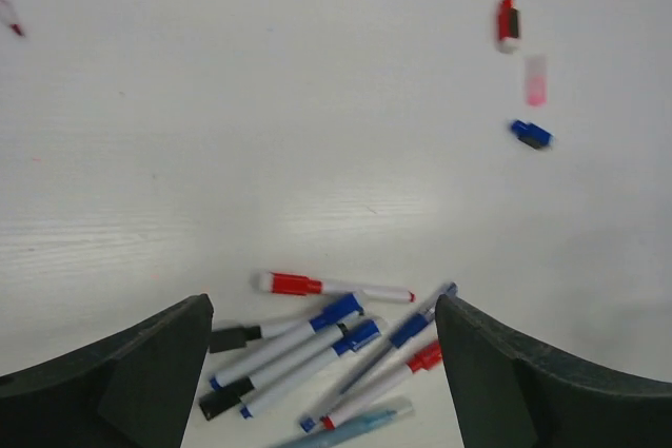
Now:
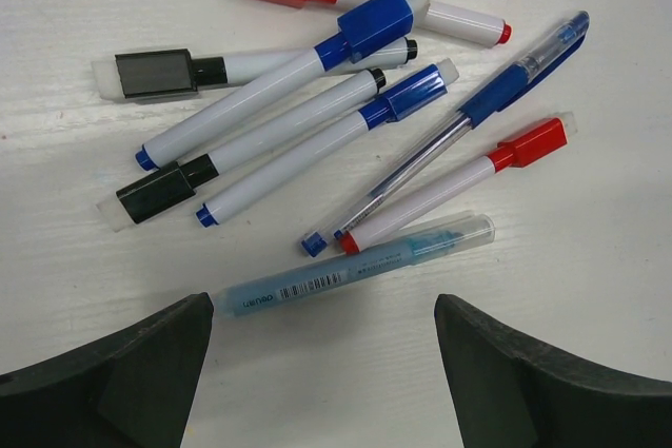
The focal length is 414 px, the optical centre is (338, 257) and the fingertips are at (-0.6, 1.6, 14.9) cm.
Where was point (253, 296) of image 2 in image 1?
out of view
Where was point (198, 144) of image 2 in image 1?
[244, 373]
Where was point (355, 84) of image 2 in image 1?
[330, 334]
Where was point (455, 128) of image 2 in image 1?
[388, 351]
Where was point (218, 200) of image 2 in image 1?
[253, 403]
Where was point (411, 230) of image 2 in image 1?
[365, 410]
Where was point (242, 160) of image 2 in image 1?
[268, 379]
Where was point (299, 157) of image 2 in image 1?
[300, 377]
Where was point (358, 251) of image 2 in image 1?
[334, 427]
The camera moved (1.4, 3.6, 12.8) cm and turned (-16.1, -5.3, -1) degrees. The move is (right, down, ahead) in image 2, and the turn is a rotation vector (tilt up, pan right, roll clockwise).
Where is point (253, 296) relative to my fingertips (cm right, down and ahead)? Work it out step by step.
Match in image 1: out of view, so can't triangulate
Depth ≈ 16.0 cm
Right of the camera = (x − centre x) × depth / focal length = (253 − 338) × 16.0 / 414 = -3.3 cm
Down from the camera = (y − centre y) × depth / focal length = (296 − 257) × 16.0 / 414 = 1.5 cm
Offset = (right, down, depth) − fingertips = (-3.3, 1.5, 16.0) − (-0.6, 1.6, 14.9) = (-2.7, -0.1, 1.1) cm
Between the fingers? maybe
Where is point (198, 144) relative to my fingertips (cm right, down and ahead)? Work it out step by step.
Match in image 1: (244, 373)
Lens distortion: small
With the camera's turn undone = (244, 373) rotated by (16.1, 5.3, 1) degrees = (286, 252)
Shift in y = 252 − 144 = 108 px
Pixels from centre = 252 − 257 = -5 px
Depth = (focal length × move down − pixels from centre × move ahead) / shift = (414 × 3.6 − (-5) × 12.8) / 108 = (1490.4 − (-64)) / 108 = 1554.4 / 108 = 14.4 cm
Right of the camera = (x − centre x) × depth / focal length = (198 − 338) × 14.4 / 414 = -4.9 cm
Down from the camera = (y − centre y) × depth / focal length = (144 − 257) × 14.4 / 414 = -3.9 cm
Offset = (right, down, depth) − fingertips = (-4.9, -3.9, 14.4) − (-0.6, 1.6, 14.9) = (-4.3, -5.5, -0.5) cm
Between the fingers? no
